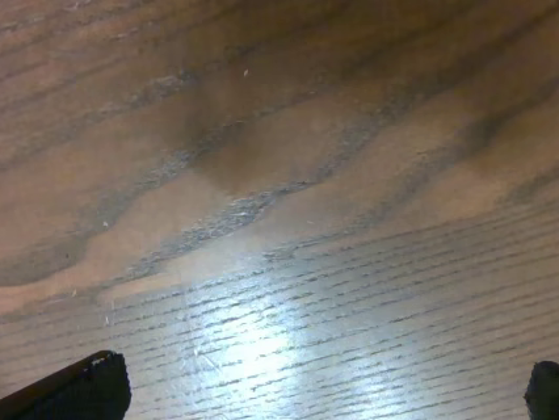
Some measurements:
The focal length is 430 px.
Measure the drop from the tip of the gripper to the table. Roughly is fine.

6cm

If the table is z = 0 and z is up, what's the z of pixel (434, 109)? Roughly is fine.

0cm

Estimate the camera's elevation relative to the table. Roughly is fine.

14cm

